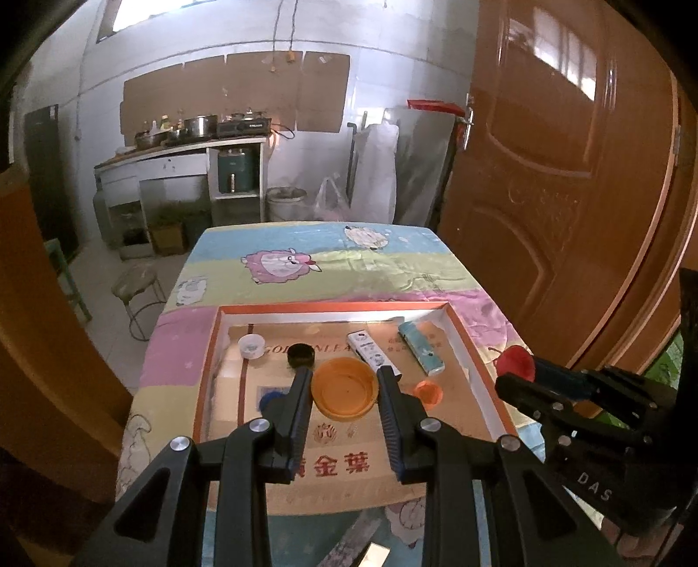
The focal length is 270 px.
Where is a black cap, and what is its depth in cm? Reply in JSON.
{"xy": [300, 353], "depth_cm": 27.9}
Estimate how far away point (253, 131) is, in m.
1.183
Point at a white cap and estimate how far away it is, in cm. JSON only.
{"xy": [252, 345], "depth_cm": 28.0}
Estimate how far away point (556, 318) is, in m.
0.512
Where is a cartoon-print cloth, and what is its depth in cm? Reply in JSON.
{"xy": [332, 266], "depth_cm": 44.2}
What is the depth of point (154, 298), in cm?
119.7
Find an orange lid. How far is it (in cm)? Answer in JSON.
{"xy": [345, 388], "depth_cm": 11.2}
